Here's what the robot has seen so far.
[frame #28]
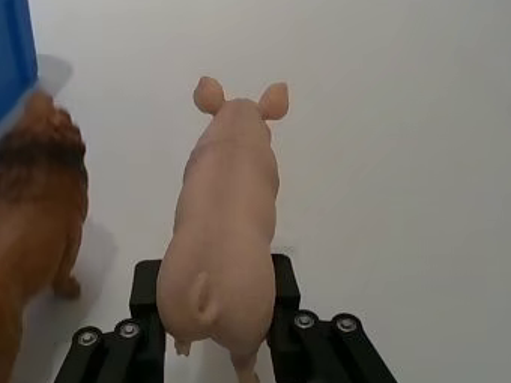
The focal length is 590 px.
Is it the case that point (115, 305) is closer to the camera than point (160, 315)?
No
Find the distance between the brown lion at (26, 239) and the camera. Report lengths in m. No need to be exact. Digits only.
0.18
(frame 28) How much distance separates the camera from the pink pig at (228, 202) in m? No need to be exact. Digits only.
0.16
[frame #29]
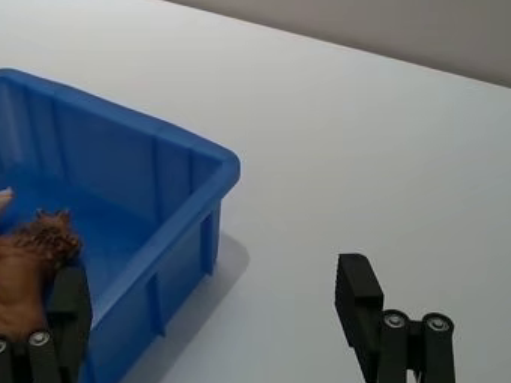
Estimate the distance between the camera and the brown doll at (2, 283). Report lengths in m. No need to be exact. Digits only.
0.29
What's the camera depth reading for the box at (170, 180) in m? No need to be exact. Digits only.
0.33
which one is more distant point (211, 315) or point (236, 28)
point (236, 28)
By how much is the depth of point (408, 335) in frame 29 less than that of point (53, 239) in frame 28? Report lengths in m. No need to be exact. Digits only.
0.03
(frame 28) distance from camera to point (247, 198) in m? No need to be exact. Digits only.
0.16
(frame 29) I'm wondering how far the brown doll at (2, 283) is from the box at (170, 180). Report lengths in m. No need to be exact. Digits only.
0.10
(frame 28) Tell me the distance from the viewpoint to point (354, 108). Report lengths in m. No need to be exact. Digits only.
0.32
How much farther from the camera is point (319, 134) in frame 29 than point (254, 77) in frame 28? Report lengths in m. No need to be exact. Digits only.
0.11
